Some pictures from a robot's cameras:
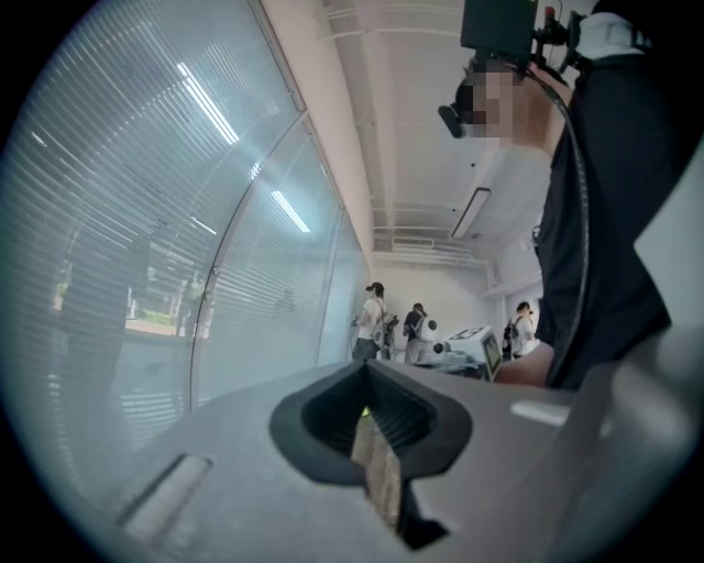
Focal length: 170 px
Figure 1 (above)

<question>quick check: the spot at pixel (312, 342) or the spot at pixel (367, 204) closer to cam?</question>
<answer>spot at pixel (312, 342)</answer>
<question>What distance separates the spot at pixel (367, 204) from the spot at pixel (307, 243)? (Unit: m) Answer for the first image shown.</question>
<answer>2.31</answer>
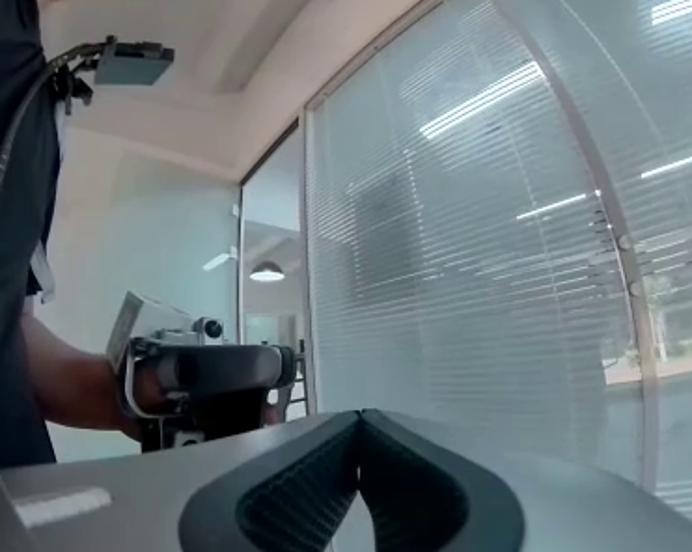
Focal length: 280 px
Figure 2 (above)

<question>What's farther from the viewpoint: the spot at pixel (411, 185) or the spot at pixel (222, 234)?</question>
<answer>spot at pixel (222, 234)</answer>
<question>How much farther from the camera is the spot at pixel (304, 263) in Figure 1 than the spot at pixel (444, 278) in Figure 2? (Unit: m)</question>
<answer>0.38</answer>
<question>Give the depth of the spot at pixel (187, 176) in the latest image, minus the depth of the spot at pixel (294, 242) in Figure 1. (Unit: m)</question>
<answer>1.11</answer>
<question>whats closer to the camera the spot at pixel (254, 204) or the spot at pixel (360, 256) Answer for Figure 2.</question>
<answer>spot at pixel (360, 256)</answer>
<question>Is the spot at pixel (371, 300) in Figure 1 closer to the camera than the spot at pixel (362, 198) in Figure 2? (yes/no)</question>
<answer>No</answer>
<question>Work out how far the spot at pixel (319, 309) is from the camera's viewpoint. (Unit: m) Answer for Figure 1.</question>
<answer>1.50</answer>
